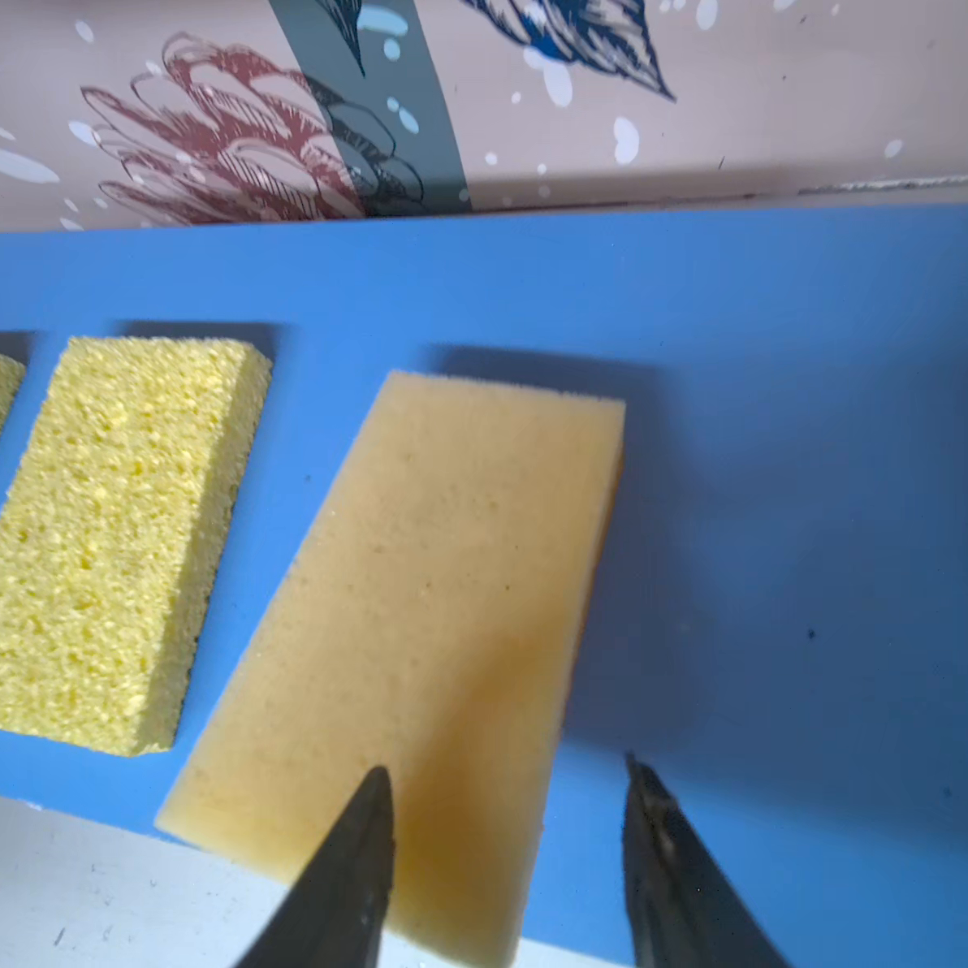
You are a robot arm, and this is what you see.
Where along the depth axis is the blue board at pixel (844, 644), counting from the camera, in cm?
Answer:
13.6
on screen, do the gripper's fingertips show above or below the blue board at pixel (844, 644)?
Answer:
below
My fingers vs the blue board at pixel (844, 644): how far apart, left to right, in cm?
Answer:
right 8.3
